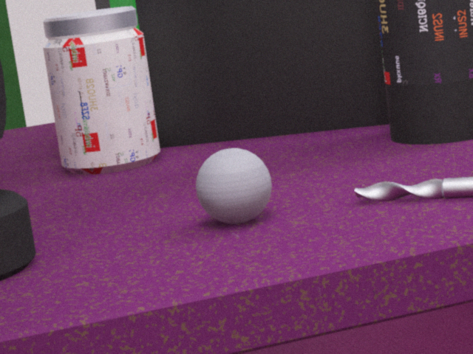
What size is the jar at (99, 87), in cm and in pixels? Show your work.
Physical size ≈ 11.3 cm
Edge pixels: (88, 11), (112, 172)
Size in pixels = √((112 − 88)² + (172 − 11)²) = 163 px
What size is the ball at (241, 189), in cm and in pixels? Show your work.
Physical size ≈ 3.9 cm
Edge pixels: (199, 169), (267, 202)
Size in pixels = √((267 − 199)² + (202 − 169)²) = 76 px
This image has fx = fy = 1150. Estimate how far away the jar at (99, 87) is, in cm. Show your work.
Distance from the camera = focal length × physical size ÷ size in pixels = 1150 × 11.3 ÷ 163 = 79.7 cm
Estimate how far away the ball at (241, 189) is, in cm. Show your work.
Distance from the camera = focal length × physical size ÷ size in pixels = 1150 × 3.9 ÷ 76 = 59.0 cm
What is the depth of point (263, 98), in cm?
87.1
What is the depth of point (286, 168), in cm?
74.2
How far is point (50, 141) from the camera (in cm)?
100.3
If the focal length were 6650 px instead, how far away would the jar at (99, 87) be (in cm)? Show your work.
Distance from the camera = focal length × physical size ÷ size in pixels = 6650 × 11.3 ÷ 163 = 461.0 cm
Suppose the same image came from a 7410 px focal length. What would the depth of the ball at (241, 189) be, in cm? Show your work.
Distance from the camera = focal length × physical size ÷ size in pixels = 7410 × 3.9 ÷ 76 = 380.2 cm
